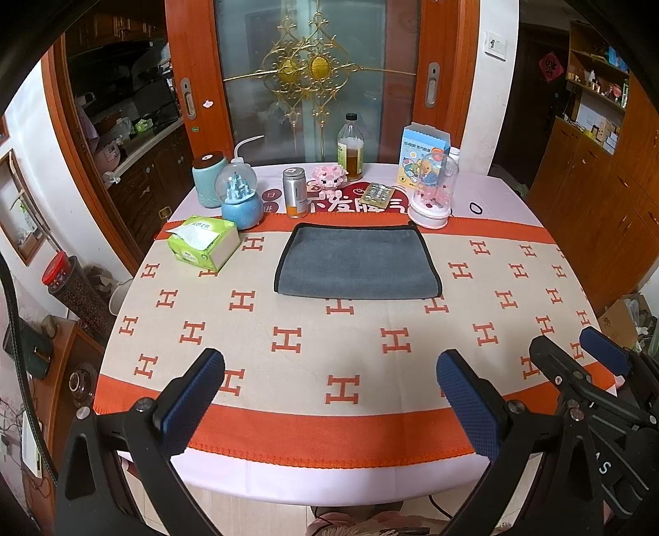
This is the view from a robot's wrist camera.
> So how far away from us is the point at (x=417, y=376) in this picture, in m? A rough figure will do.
0.35
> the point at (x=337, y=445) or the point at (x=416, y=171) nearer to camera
point at (x=337, y=445)
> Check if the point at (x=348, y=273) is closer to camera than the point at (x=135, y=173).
yes
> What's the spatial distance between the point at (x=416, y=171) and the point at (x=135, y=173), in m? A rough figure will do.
1.56
